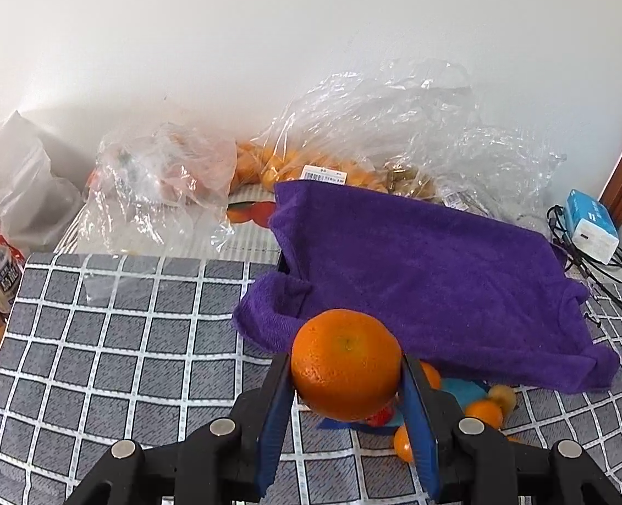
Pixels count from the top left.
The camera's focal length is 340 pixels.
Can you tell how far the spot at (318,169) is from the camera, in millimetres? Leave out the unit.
418
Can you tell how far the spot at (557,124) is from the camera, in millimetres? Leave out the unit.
446
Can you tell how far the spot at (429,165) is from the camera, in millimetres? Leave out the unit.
431
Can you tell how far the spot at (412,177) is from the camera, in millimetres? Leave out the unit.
434
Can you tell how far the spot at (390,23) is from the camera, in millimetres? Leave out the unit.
373
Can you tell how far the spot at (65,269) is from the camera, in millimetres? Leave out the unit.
276
